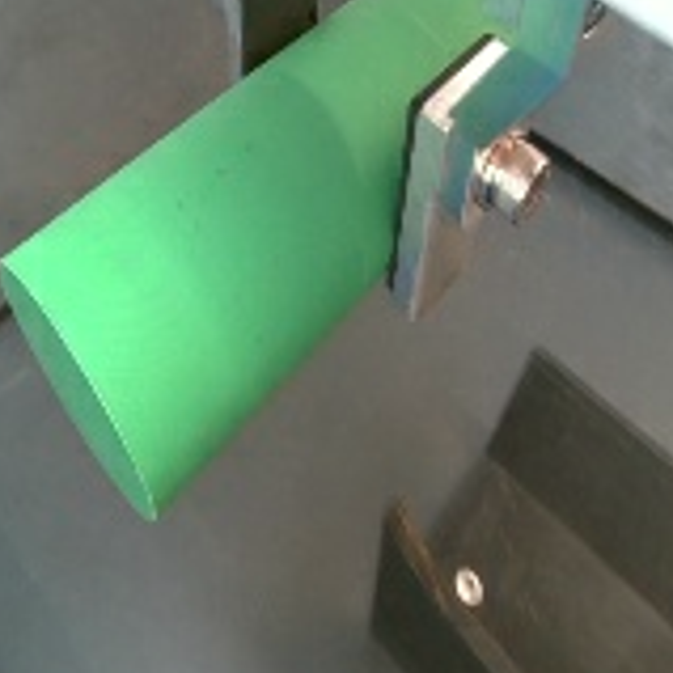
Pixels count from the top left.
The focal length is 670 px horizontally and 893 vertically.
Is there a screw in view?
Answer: Yes, a shiny metal screw is visible.
What's the range from the camera to pixel (137, 344) (mm)?
Answer: Somewhere near 106 mm.
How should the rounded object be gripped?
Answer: Grip it gently across its curved sides so it doesn't get crushed or roll.
Camera-to-pixel (256, 179) range (mm)?
Answer: Roughly 121 mm from the viewpoint.
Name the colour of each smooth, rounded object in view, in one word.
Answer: Green
What's the distance from my viewpoint to the fixture seen at (598, 586) (mm)?
Answer: It's about 263 mm away.
Please report the distance between the lens and pixel (653, 446). Use mm.
Answer: Close to 258 mm.
